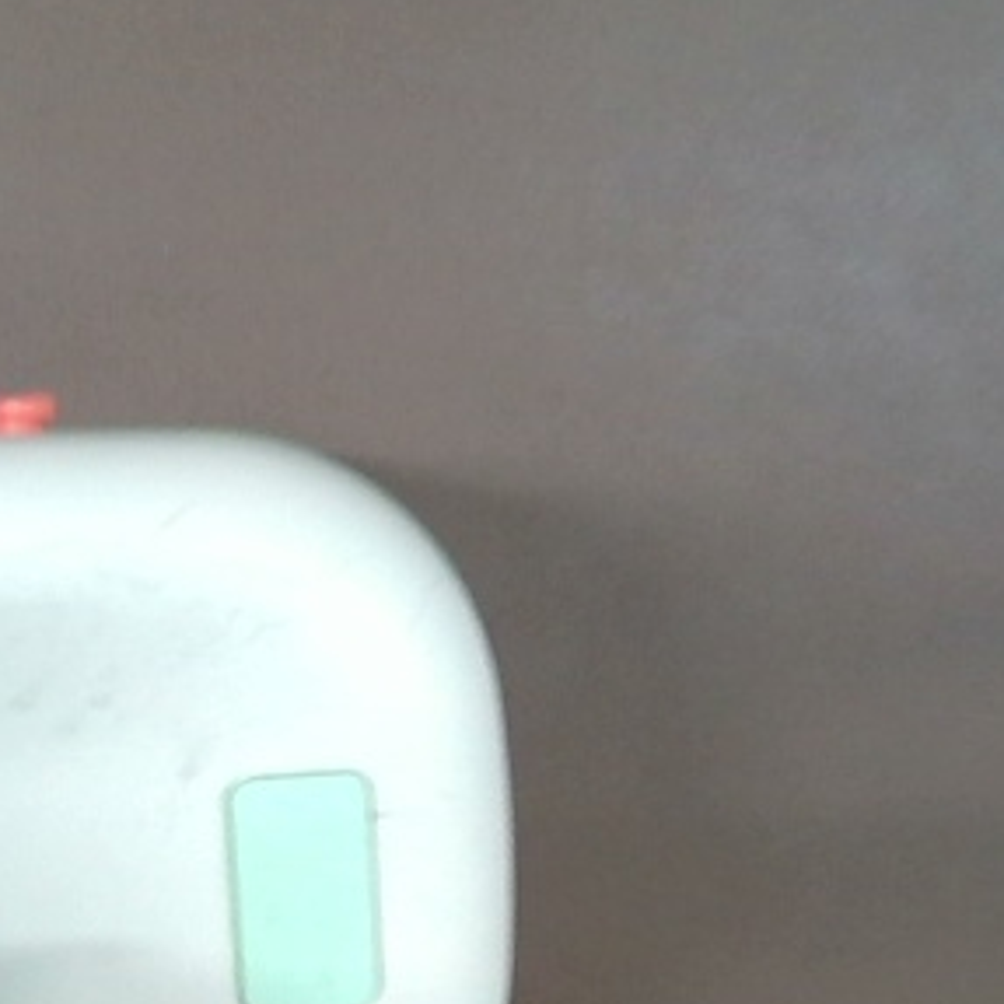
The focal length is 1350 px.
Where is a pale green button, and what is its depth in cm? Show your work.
Position in the image: (306, 893)
Edge pixels: (229, 897), (379, 889)
Size in the image = √((379 − 229)² + (897 − 889)²) = 150 px
Real size ≈ 2.5 cm
Distance from the camera = focal length × real size ÷ size in the image = 1350 × 2.5 ÷ 150 = 22.5 cm
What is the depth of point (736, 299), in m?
0.39
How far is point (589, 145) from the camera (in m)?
0.38
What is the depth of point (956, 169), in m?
0.39
